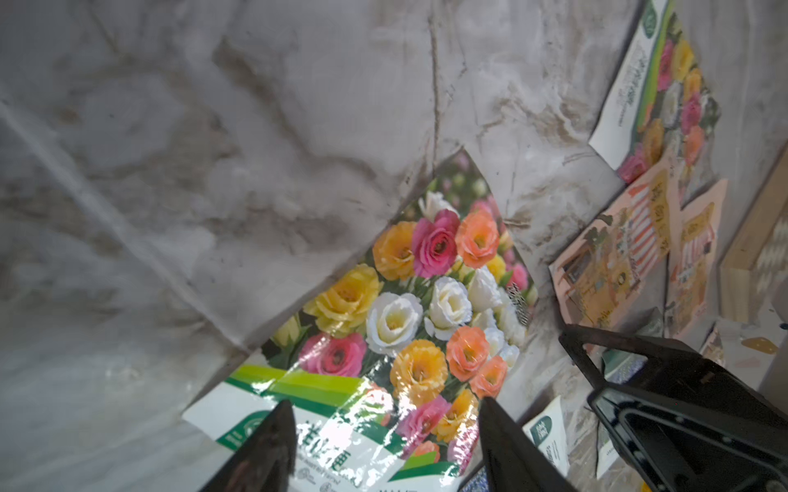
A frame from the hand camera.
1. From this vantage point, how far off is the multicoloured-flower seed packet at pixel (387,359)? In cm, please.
14.7cm.
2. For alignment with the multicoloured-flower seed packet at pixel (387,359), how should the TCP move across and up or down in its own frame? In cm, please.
0.1cm left; 2.4cm down.
